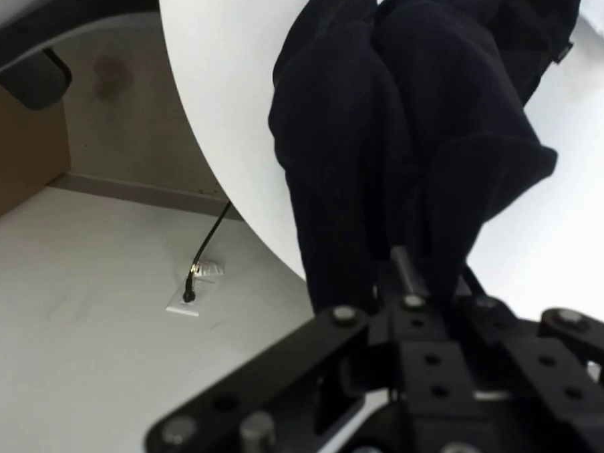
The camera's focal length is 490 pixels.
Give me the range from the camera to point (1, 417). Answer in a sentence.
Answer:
From where the picture was taken, point (1, 417) is about 810 millimeters away.
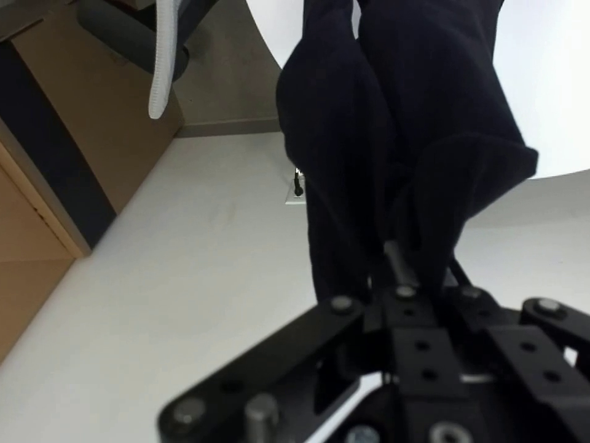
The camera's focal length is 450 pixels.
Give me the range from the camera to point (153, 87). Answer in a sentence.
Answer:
From where the picture was taken, point (153, 87) is about 537 millimeters away.
